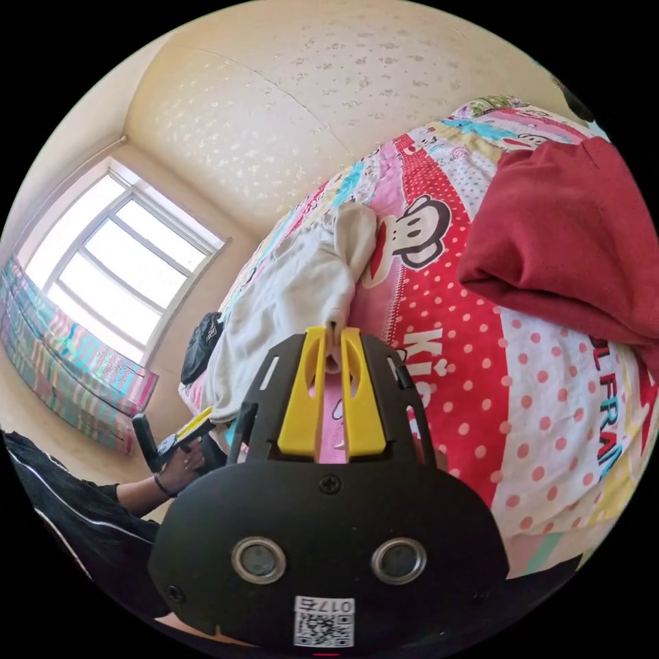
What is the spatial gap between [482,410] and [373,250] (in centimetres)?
29.7

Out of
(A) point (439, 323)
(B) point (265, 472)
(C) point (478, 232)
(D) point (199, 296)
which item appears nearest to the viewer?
(B) point (265, 472)

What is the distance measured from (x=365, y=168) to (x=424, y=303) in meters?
1.067

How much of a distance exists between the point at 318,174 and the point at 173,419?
233.0 cm

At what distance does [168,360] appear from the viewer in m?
1.251

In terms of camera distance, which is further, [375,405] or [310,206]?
[310,206]

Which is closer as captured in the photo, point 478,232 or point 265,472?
point 265,472

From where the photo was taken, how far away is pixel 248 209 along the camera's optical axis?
1.666 m

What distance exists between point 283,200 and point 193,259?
45.07 inches

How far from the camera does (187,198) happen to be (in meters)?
1.415

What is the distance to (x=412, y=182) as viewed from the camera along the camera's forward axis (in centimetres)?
36.6

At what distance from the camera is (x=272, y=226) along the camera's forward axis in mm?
1821

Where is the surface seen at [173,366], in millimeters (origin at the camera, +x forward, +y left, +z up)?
(1269, 1291, -250)

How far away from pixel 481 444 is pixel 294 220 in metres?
1.348

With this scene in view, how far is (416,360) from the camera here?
0.543 ft

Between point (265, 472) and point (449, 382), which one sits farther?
point (449, 382)

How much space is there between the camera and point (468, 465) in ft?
0.296

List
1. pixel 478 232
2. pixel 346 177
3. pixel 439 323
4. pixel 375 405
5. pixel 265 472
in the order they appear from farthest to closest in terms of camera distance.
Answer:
pixel 346 177
pixel 439 323
pixel 478 232
pixel 375 405
pixel 265 472

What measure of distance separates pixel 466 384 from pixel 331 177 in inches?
67.39

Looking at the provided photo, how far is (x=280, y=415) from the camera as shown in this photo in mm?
68

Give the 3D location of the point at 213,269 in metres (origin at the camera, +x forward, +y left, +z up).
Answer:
(1.638, 1.142, 0.668)

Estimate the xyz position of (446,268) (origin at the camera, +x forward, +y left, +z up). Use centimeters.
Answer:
(19.1, -13.8, 8.0)

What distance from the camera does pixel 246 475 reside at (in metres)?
0.044
